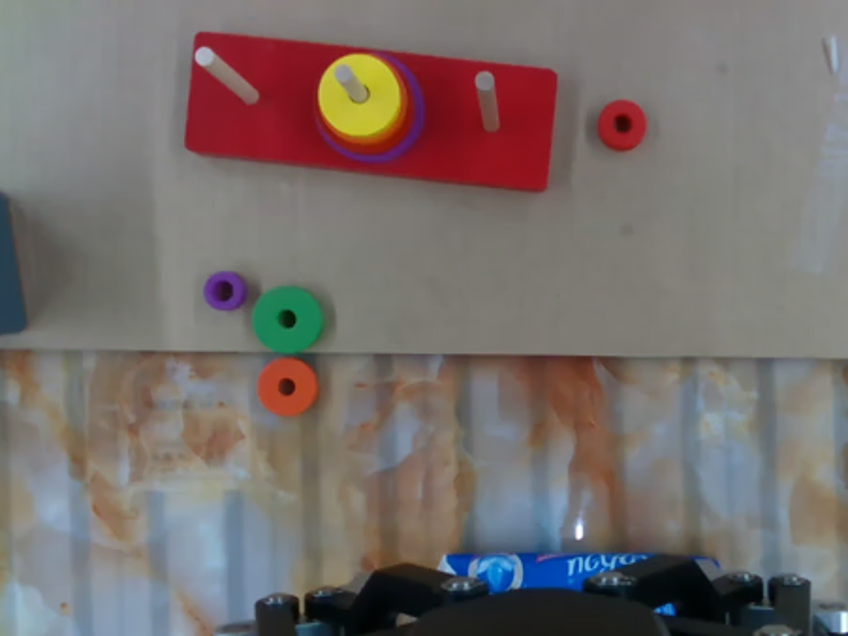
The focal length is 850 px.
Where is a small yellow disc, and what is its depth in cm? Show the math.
Location: (365, 121)
Opposite edges: (361, 55), (361, 142)
Size in the image = 142 - 55 = 87 px
True size ~ 3.9 cm
Depth = focal length * true size / size in the image = 850 * 3.9 / 87 = 38.1 cm
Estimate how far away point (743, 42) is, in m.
0.431
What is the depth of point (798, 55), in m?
0.431
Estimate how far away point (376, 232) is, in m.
0.430
